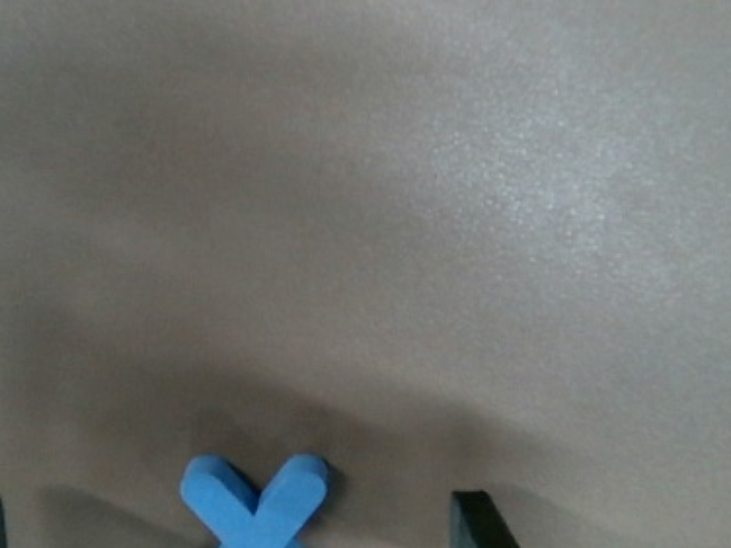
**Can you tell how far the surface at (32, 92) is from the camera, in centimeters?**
It's roughly 13 centimeters from the lens.

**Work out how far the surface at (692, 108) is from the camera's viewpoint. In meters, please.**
I'd say 0.14 meters.

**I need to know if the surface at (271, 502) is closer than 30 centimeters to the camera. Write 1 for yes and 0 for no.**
1

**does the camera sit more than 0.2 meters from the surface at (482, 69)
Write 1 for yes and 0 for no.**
0

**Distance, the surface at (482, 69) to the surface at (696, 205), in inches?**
My estimate is 2 inches.

